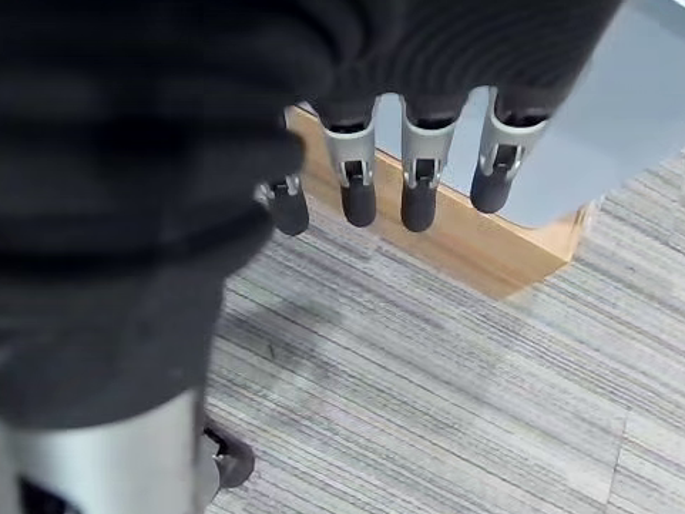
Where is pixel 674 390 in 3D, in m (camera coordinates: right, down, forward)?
(0.531, 0.214, 0.690)

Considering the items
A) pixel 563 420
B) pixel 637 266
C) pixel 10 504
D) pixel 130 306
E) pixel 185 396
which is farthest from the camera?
pixel 637 266

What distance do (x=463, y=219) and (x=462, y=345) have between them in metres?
0.204

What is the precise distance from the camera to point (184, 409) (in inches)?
3.34

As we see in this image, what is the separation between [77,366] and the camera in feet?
0.215

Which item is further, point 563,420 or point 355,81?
point 563,420

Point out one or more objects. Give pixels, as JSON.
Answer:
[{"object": "grey plastic box", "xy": [641, 70]}]

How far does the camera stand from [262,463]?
1.812 ft

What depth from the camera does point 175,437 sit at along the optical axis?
86mm

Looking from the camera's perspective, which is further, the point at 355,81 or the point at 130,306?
the point at 355,81

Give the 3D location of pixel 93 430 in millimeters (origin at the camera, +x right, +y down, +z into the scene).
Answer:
(-40, 28, 73)

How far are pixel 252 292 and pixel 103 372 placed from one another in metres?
0.562

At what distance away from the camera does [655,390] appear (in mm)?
684

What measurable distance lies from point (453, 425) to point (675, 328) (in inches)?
17.18

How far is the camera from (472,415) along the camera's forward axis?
62.1cm

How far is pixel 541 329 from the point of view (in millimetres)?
684

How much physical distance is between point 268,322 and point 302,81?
565 mm

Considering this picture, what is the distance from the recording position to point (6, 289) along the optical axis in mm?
55
